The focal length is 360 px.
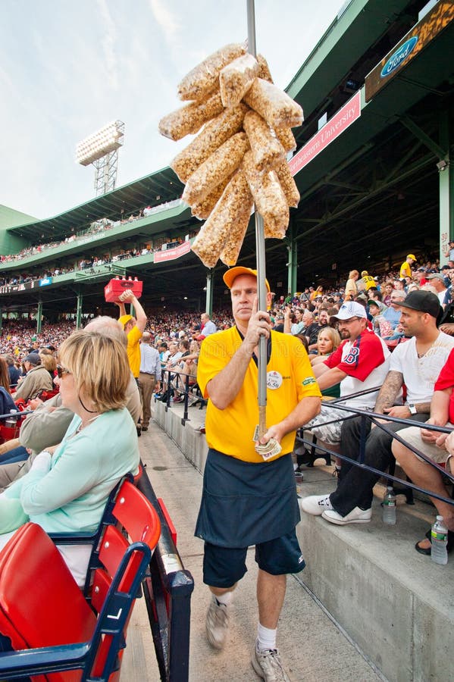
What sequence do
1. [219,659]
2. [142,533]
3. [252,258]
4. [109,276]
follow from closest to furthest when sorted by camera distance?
[142,533]
[219,659]
[252,258]
[109,276]

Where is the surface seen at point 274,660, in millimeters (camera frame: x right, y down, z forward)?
(230, 1537, 1755)

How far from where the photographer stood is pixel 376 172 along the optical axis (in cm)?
1402

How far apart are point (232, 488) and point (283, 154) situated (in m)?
1.55

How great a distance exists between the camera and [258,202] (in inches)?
61.7

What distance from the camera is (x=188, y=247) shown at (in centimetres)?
2297

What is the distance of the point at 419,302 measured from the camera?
257 centimetres

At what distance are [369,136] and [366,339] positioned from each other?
11083 millimetres

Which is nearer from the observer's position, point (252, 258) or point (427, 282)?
point (427, 282)

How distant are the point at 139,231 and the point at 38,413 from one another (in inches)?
1227

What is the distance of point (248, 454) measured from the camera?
1.77 metres

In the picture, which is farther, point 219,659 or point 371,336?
point 371,336

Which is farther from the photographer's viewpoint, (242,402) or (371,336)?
(371,336)

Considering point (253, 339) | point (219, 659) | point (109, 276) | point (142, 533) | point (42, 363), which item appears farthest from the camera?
point (109, 276)

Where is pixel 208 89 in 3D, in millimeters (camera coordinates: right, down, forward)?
(-84, -1116, 1615)

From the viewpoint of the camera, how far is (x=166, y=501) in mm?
3943

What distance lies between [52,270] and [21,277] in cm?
469

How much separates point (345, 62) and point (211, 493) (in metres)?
14.7

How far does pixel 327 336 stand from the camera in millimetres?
4629

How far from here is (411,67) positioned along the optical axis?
8.62 metres

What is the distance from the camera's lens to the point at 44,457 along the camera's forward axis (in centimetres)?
169

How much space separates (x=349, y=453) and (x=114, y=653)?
2182mm

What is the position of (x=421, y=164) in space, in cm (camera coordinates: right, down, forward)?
(622, -565, 1164)
